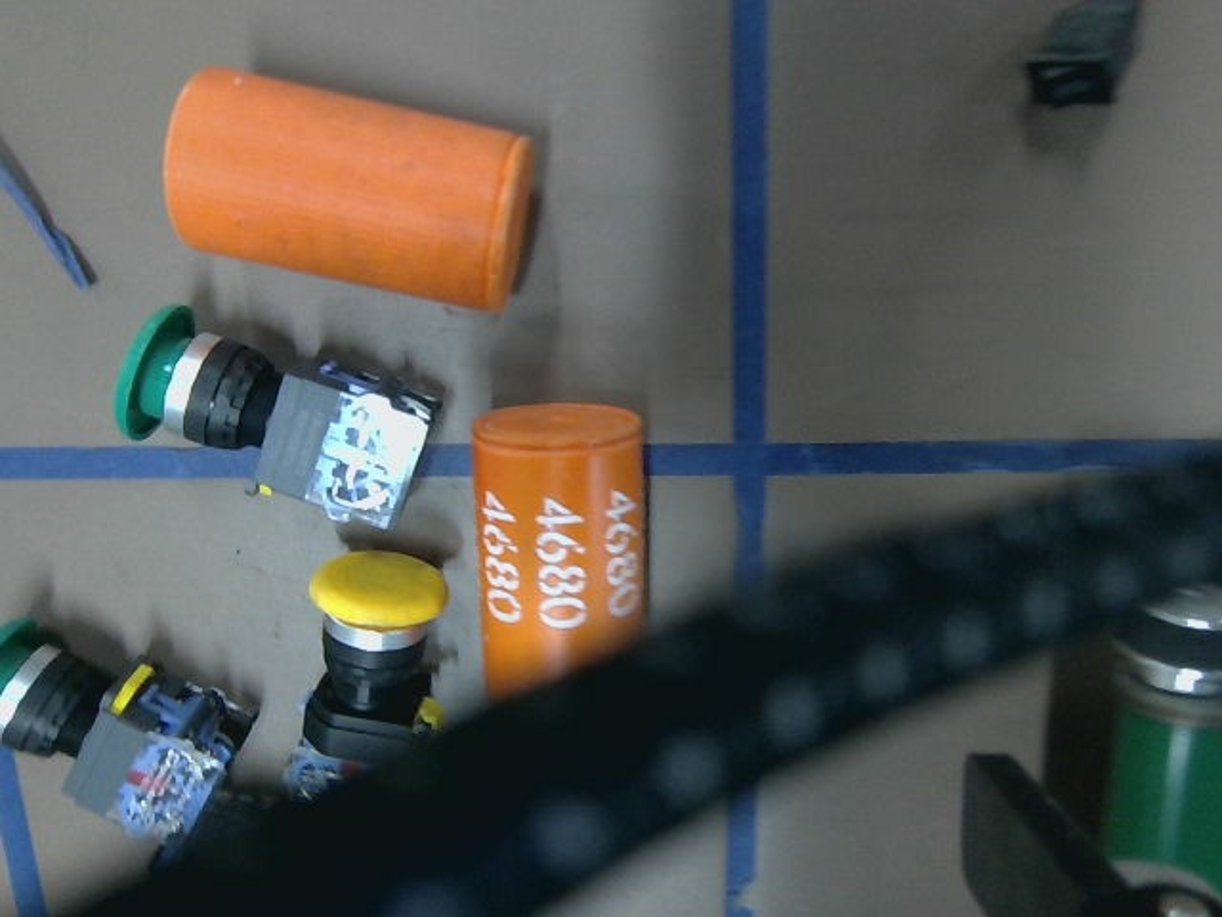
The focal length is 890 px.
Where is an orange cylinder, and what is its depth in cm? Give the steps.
Pixel: (308, 180)
Edge pixels: (326, 275), (364, 99)
Size in the image = √((364 - 326)² + (275 - 99)²) = 180 px
Actual size ≈ 4.2 cm
Depth = focal length · actual size / size in the image = 890 · 4.2 / 180 = 20.8 cm
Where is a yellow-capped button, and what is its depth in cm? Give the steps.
Pixel: (363, 587)
Edge pixels: (310, 589), (447, 589)
Size in the image = 447 - 310 = 137 px
Actual size ≈ 3.8 cm
Depth = focal length · actual size / size in the image = 890 · 3.8 / 137 = 24.7 cm
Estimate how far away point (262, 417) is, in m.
0.233
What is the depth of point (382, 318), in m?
0.255
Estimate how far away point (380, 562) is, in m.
0.259
